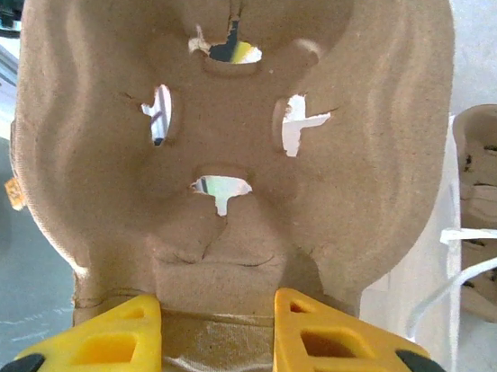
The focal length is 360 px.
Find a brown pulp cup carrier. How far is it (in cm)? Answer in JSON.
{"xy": [233, 100], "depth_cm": 13.1}
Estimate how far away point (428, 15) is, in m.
0.081
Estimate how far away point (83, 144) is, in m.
0.093
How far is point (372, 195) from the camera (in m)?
0.094
